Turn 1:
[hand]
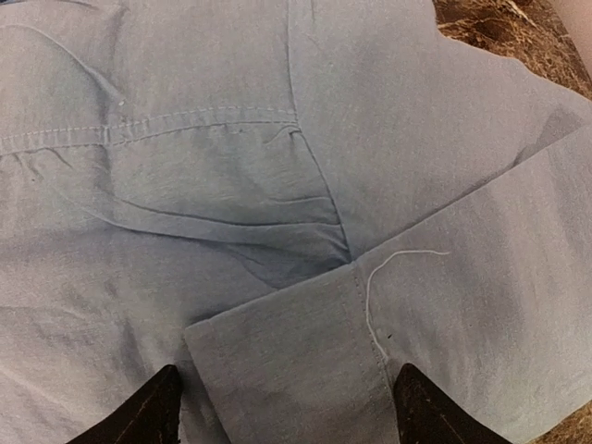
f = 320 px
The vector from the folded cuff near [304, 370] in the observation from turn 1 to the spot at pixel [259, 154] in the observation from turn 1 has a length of 3 inches.
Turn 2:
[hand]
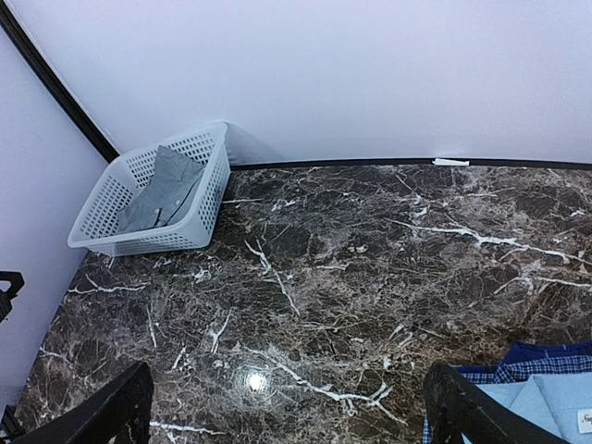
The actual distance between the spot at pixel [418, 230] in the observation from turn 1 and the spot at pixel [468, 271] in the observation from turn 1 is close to 1 inch.
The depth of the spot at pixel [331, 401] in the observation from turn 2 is 13 inches.
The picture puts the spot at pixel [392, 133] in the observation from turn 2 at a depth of 20 inches.
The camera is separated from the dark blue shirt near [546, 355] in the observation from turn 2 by 9 inches.
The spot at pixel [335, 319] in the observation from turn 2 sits 15 inches from the camera.
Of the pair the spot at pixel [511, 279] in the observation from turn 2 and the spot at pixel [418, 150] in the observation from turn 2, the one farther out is the spot at pixel [418, 150] in the observation from turn 2.
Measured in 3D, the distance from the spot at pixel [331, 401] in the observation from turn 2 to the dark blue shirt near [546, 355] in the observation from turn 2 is 10 inches.
